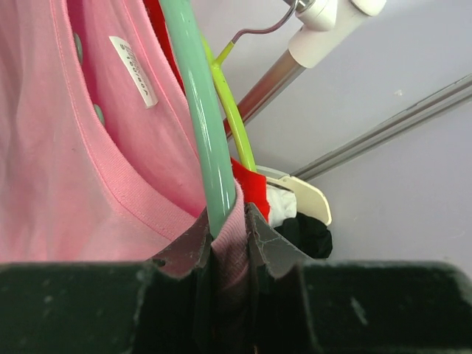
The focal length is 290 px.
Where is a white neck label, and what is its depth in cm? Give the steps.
Location: (134, 71)
Edge pixels: (117, 36), (154, 106)
Span in pixels = sqrt((154 - 117)^2 + (106 - 36)^2) = 79 px
Actual span: about 4.2 cm
Depth = focal length * actual span / span in pixels = 290 * 4.2 / 79 = 15.4 cm
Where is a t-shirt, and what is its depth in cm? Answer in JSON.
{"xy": [44, 147], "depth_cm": 20.3}
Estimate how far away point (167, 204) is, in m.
0.148
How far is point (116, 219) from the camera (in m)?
0.152
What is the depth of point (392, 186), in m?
0.590
